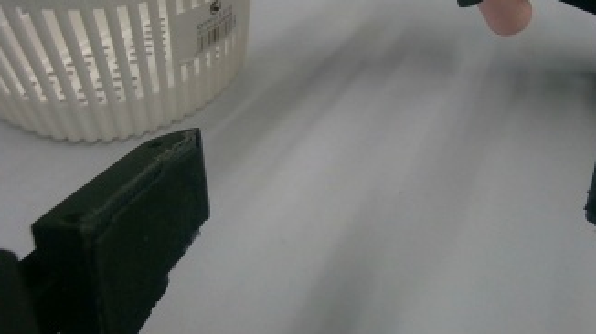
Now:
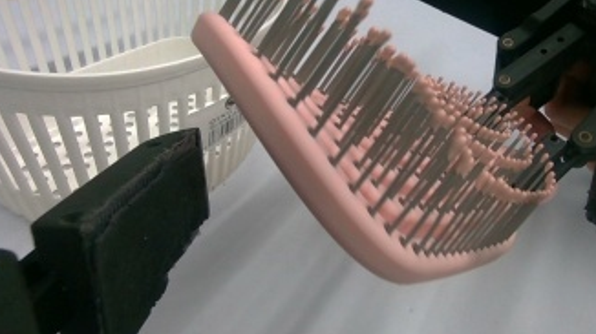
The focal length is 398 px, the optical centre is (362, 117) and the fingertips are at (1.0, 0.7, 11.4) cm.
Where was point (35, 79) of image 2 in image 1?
out of view
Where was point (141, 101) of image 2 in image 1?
out of view
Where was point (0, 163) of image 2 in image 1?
[5, 66]
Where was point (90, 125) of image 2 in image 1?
[87, 20]
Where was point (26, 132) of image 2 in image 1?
[28, 29]
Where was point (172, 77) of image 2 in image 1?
out of view
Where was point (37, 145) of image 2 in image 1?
[39, 43]
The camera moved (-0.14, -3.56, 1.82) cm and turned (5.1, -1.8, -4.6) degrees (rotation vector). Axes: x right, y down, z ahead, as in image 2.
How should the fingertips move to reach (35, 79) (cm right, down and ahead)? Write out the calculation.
In image 1: out of view, so can't triangulate
Depth by eye ≈ 12.4 cm
Right of the camera = (x − centre x) × depth / focal length = (35 − 362) × 12.4 / 398 = -10.2 cm
Down from the camera = (y − centre y) × depth / focal length = (79 − 117) × 12.4 / 398 = -1.2 cm
From the fingertips = (right, down, depth) − fingertips = (-10.2, -1.2, 12.4) − (1.0, 0.7, 11.4) = (-11.2, -1.9, 1.0) cm
If I closed now, would that point be between the fingertips? no
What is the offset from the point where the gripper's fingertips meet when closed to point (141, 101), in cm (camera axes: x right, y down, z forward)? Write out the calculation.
In image 1: out of view, so can't triangulate
Depth by eye ≈ 14.6 cm
Right of the camera = (x − centre x) × depth / focal length = (141 − 362) × 14.6 / 398 = -8.1 cm
Down from the camera = (y − centre y) × depth / focal length = (101 − 117) × 14.6 / 398 = -0.6 cm
From the fingertips = (right, down, depth) − fingertips = (-8.1, -0.6, 14.6) − (1.0, 0.7, 11.4) = (-9.1, -1.3, 3.2) cm
If I closed now, would that point be between the fingertips? no
